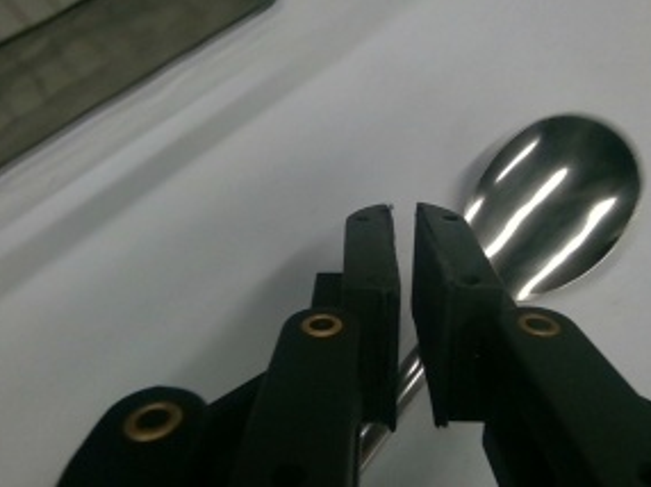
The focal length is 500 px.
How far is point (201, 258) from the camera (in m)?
0.125
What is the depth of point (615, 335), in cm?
12.1
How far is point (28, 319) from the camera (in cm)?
11.7
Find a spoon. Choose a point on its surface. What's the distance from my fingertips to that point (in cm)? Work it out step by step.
Where the fingertips would meet: pixel (399, 246), depth ≈ 11.4 cm
Spoon: pixel (549, 208), depth ≈ 11.2 cm
Forward = object depth - fingertip depth = 11.2 - 11.4 = -0.2 cm
Right of the fingertips ≈ 3.4 cm
Down from the fingertips ≈ -0.9 cm
Straight-line distance = sqrt(forward^2 + right^2 + down^2) = sqrt((-0.2)^2 + 3.4^2 + (-0.9)^2) = 3.5 cm
